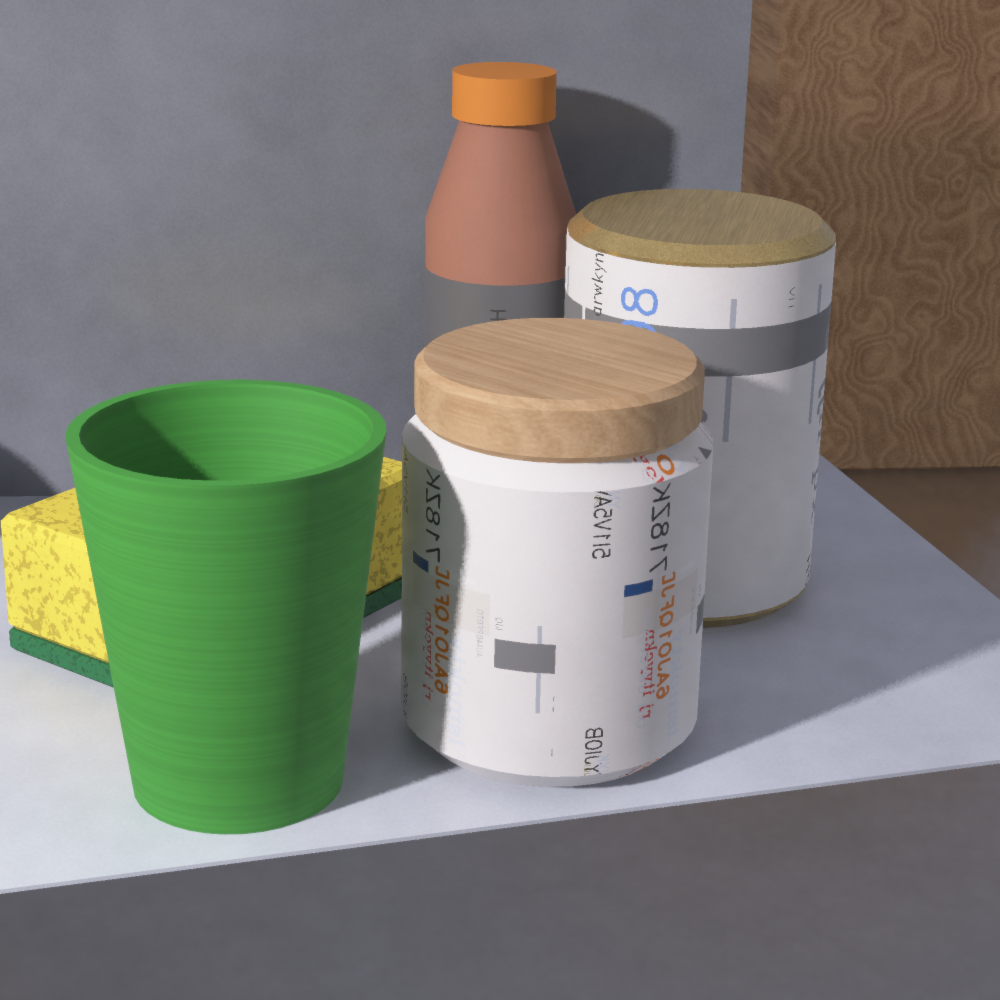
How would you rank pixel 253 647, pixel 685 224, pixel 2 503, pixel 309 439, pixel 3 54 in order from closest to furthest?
pixel 253 647, pixel 309 439, pixel 685 224, pixel 3 54, pixel 2 503

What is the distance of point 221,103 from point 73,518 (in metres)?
0.151

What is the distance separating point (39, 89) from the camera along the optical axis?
61.5cm

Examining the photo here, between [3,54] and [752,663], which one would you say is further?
[3,54]

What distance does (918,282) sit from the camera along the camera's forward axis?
291.3 cm

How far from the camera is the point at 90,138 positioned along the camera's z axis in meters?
0.621

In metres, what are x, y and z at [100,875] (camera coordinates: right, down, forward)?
(-0.088, 0.082, 0.450)

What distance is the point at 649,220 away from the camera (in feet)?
1.838

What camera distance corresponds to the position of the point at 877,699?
537mm

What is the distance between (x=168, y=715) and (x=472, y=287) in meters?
0.187

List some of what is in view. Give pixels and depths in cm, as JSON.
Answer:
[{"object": "jar", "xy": [554, 548], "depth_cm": 46.2}]

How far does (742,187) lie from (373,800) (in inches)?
102.82

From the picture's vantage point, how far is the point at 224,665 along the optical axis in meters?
0.446

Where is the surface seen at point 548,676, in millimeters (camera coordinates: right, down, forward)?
(11, 41, 474)

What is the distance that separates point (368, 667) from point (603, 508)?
11.5 centimetres

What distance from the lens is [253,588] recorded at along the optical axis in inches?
17.25

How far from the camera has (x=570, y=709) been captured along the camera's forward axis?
0.477m

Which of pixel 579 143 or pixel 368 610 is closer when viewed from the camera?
pixel 368 610
